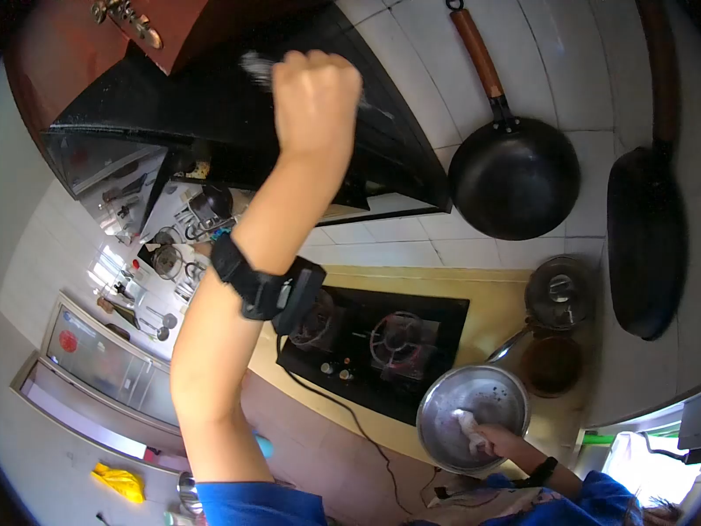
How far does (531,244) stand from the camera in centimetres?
62.4

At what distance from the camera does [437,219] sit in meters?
0.780

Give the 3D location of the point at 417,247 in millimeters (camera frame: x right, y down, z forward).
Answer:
(223, -51, 874)

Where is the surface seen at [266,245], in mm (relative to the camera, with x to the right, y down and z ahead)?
(-58, -12, 177)

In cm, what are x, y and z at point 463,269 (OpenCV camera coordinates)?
(36.3, 2.2, 81.2)

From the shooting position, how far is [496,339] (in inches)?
26.83

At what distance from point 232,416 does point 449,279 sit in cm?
79.5

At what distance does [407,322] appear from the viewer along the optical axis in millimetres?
826

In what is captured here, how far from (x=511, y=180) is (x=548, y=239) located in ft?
1.027

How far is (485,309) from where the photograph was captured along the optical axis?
0.756 m

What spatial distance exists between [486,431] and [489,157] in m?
0.568

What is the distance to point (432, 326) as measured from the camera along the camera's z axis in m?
0.787

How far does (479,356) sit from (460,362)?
0.058 metres

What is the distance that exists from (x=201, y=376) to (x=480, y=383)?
2.190ft

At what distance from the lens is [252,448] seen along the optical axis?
178 millimetres

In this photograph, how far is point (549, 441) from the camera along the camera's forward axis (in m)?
0.413

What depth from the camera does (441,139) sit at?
18.92 inches

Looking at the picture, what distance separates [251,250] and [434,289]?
792 mm
